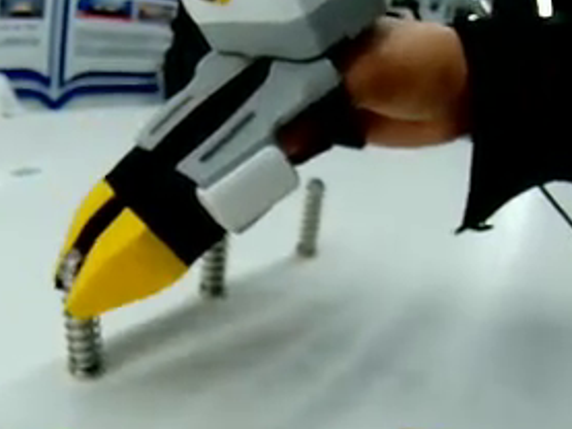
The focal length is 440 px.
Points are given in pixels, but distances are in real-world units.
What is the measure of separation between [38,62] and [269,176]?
2.262 m

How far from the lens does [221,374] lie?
189mm

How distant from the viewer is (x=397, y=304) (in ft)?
0.917

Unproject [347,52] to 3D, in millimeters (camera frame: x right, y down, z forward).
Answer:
(24, -60, 155)

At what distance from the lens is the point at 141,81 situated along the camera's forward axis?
95.64 inches

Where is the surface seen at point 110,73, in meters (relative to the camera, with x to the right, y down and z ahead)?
(-0.971, -0.816, 2.244)

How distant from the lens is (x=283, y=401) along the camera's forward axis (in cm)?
17.8

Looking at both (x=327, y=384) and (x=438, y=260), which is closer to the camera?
(x=327, y=384)

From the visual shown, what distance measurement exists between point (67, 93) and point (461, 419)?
2.386 m

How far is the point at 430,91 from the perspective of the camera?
0.566 feet

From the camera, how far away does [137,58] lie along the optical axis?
2.353 metres

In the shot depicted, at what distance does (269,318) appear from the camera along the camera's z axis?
0.794ft

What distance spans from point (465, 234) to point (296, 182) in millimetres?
359

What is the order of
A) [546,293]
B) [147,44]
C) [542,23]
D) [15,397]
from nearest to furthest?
[15,397]
[542,23]
[546,293]
[147,44]

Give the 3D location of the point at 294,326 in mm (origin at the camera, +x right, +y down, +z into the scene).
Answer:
(5, 62, 237)

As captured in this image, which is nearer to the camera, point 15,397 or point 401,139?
point 15,397

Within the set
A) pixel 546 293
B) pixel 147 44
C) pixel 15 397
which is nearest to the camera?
pixel 15 397

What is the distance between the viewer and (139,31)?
2.300m

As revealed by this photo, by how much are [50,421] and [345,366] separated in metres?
0.140

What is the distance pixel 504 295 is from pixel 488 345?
8.7cm

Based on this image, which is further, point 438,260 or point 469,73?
point 438,260

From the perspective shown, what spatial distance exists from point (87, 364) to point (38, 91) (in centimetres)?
222.8

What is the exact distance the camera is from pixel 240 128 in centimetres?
15.0
